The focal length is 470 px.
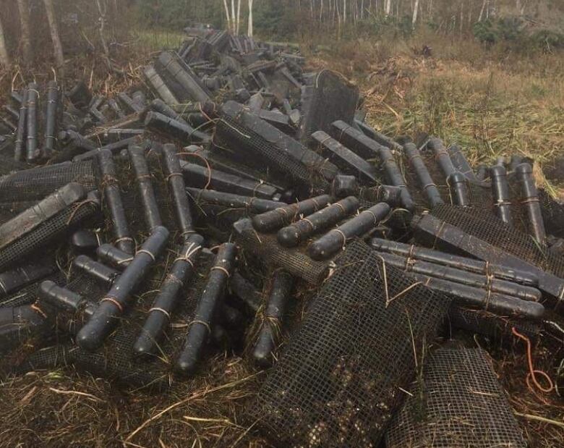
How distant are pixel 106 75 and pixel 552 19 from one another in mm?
18436

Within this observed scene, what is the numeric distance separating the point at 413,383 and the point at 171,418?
1850 mm

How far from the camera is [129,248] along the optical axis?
16.5ft

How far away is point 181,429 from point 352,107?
6056 millimetres

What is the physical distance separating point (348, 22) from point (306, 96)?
16.8m

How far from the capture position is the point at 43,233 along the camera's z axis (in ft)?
16.2

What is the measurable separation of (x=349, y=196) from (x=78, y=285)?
3.03 metres

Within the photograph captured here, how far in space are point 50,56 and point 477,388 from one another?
43.8 ft

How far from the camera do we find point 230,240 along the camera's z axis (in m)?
5.40

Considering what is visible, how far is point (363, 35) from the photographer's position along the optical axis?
66.9 feet

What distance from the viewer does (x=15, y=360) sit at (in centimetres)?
429

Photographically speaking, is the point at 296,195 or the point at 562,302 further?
the point at 296,195

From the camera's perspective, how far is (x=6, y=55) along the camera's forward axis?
38.5 feet

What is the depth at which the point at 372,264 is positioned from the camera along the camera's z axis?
12.8 ft

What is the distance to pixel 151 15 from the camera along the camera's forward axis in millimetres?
21359

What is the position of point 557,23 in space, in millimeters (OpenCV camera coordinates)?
(11528, -8392, 19766)

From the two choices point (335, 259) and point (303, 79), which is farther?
point (303, 79)

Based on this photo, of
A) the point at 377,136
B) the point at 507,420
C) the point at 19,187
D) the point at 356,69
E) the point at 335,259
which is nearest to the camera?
the point at 507,420

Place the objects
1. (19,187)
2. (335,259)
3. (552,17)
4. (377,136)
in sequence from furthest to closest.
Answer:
1. (552,17)
2. (377,136)
3. (19,187)
4. (335,259)

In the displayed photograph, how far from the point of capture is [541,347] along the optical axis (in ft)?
13.6

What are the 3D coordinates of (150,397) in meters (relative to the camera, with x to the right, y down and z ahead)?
(-1.09, 1.43, 3.89)

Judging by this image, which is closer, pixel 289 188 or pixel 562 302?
pixel 562 302

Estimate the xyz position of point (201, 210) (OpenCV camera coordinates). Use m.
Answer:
(-1.00, -0.17, 5.83)
